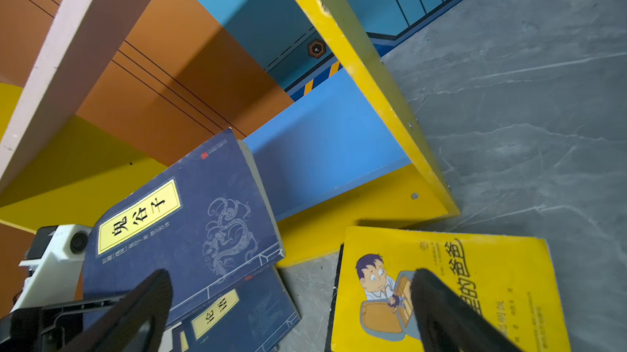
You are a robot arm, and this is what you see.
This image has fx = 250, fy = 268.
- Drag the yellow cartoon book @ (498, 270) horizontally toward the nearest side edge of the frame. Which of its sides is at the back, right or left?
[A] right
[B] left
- [B] left
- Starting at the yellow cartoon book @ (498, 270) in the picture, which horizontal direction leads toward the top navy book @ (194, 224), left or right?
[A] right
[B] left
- [B] left
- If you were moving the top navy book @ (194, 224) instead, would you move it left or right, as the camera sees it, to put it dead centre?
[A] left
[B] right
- [B] right
